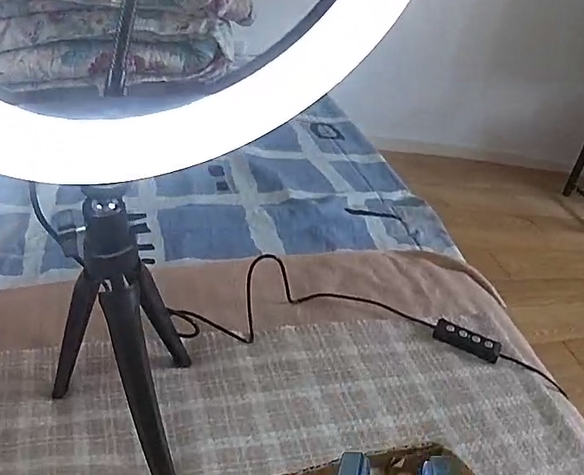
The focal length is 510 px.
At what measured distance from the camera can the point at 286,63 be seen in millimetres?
229

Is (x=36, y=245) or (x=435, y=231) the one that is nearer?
(x=36, y=245)

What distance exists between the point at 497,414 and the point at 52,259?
49.1 centimetres

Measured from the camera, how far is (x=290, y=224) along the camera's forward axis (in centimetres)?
64.5

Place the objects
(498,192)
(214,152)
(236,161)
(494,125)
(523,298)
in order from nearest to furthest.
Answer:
(214,152), (236,161), (523,298), (498,192), (494,125)

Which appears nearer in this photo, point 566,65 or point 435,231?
point 435,231

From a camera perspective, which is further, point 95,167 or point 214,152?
point 214,152

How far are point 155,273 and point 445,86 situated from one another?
146.6cm

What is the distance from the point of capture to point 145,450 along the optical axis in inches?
11.96

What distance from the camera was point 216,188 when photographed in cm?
71.3

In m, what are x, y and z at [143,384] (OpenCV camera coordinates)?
(-0.093, 0.084, 0.293)

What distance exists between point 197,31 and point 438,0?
91.6 centimetres

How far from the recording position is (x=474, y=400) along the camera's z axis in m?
0.410

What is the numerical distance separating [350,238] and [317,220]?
0.054 metres

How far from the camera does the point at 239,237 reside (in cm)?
60.5

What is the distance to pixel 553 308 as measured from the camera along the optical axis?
113.2 centimetres

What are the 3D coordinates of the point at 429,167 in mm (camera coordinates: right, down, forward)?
(467, -253, 1733)

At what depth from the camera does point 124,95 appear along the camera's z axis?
221 mm

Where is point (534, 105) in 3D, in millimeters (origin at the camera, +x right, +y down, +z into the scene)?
(906, -552, 1794)

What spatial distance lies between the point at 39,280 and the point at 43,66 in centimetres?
59.2

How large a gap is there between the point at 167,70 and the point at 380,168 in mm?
484

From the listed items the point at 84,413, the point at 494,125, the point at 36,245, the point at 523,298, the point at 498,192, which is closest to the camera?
the point at 84,413

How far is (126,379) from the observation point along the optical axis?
0.291 meters
